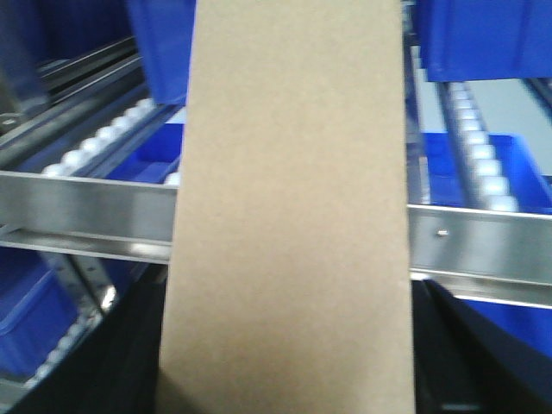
Need depth of the steel rail near x=78, y=210 from the camera. Measure in millimeters. A rough figure will do. Digits only.
=> 487
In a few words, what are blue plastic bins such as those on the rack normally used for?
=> Storing and sorting items
Guess how far the box near x=290, y=172 is from the lens. Measure in millimeters. A rough figure will do. Digits only.
=> 95
What's the distance from my viewpoint to point x=301, y=380? Measure in millimeters. A rough figure will do. Digits only.
=> 84
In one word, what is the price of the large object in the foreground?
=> Unknown
Give an estimate of the distance between the steel rail near x=78, y=210 and point x=277, y=342. Measure in millimeters. A rough figure will do. Digits only.
=> 459
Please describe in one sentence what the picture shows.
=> A plain tan object with a slightly curved outline is held close to the camera in front of a metal rack with white rollers and blue plastic bins.
